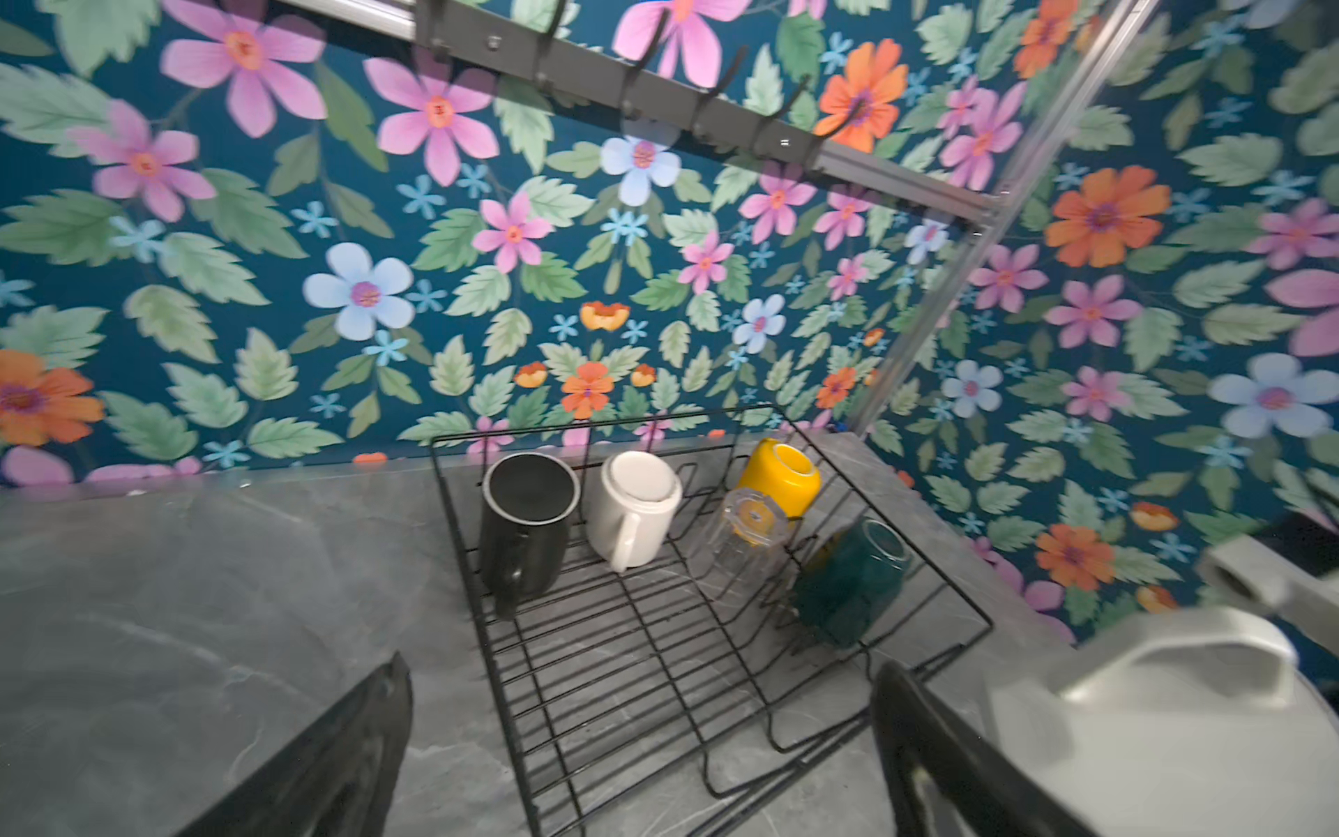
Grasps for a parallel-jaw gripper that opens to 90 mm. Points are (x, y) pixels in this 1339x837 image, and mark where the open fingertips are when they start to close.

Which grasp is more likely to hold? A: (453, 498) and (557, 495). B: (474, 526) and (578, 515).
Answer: B

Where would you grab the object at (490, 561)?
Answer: [[474, 504], [577, 522]]

